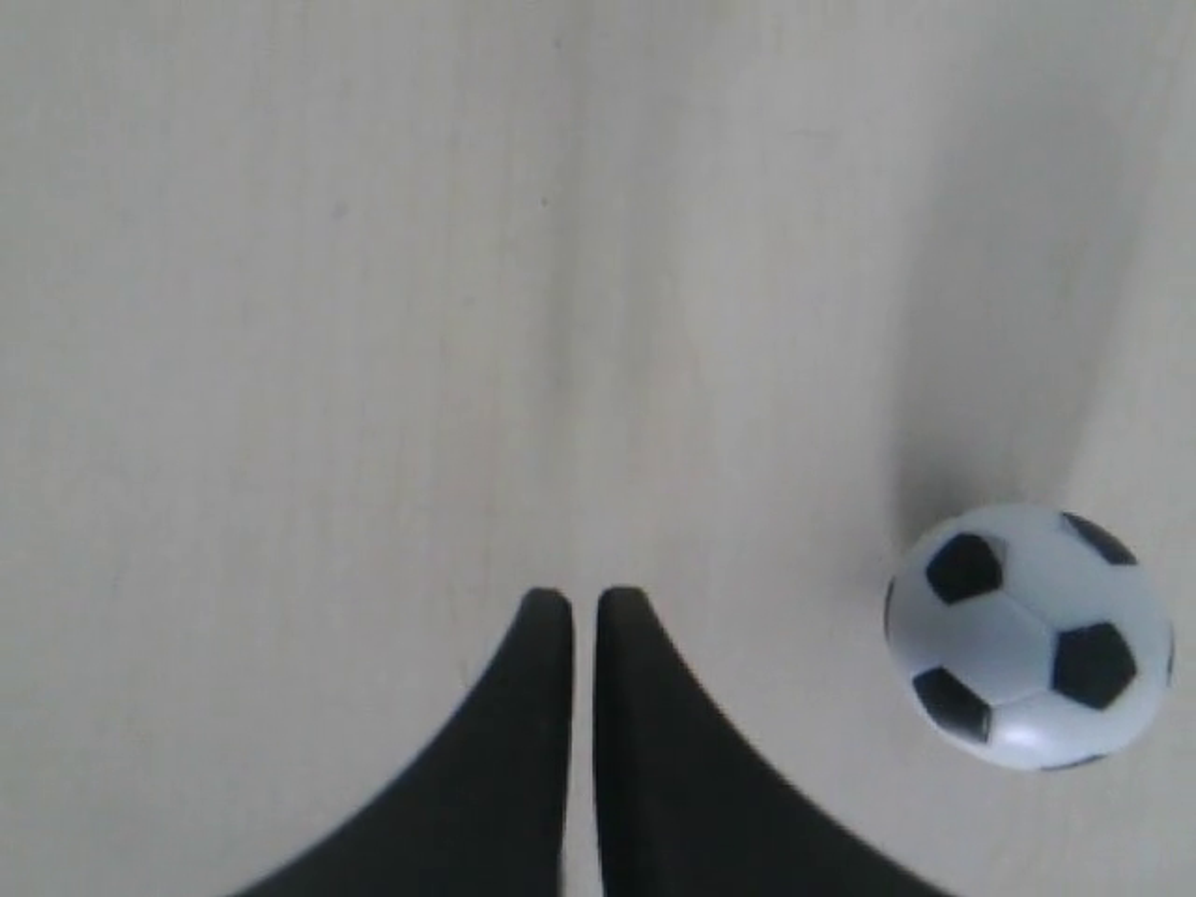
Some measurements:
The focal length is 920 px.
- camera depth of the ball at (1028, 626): 11.3 cm.
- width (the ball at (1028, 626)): 3.2 cm.
